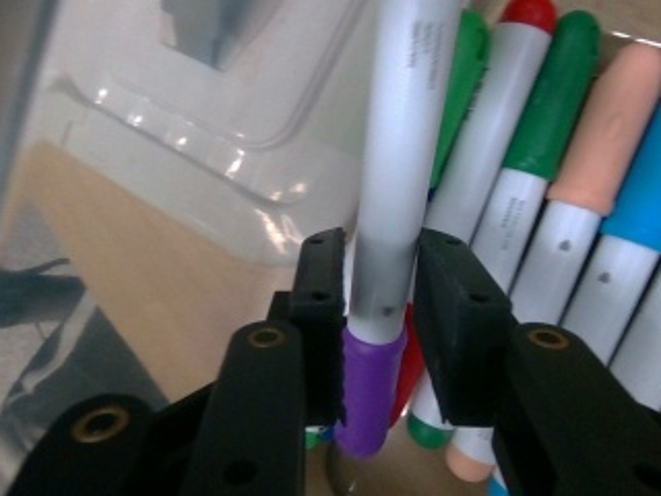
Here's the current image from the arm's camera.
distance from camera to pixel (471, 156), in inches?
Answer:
Pixel (471, 156) has a depth from the camera of 5 in.
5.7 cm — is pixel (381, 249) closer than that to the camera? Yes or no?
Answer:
No.
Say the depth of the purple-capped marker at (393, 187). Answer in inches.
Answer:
The z-distance from the camera to the purple-capped marker at (393, 187) is 4 in.
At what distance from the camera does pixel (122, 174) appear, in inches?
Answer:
The distance between the lens and pixel (122, 174) is 7 in.
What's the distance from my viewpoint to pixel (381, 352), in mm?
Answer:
From the lens, pixel (381, 352) is about 102 mm away.
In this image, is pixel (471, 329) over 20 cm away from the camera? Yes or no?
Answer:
No.
